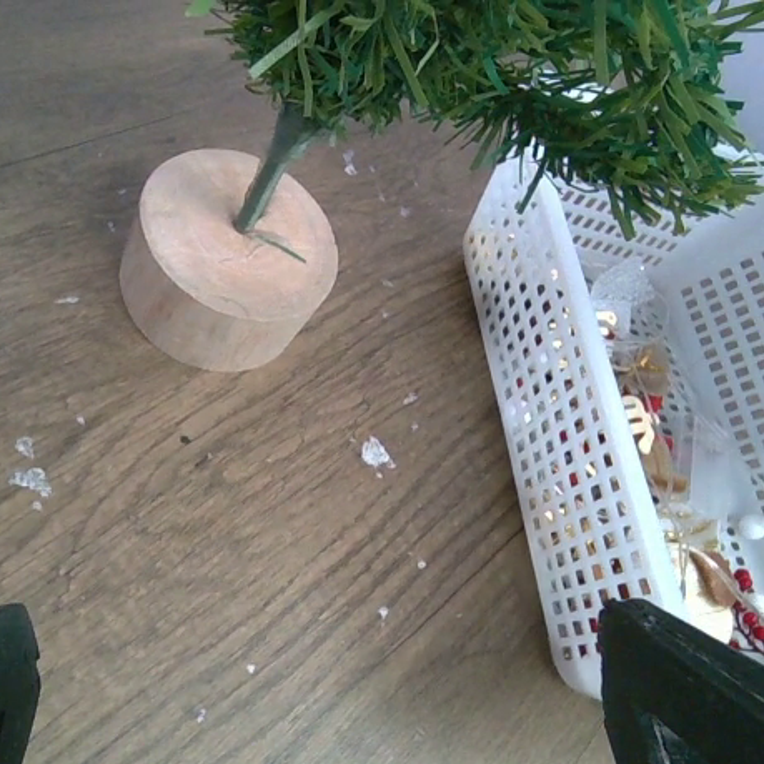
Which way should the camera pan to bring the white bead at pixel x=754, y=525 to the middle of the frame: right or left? Right
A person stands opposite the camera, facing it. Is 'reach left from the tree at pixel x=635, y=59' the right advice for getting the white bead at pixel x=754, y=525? Yes
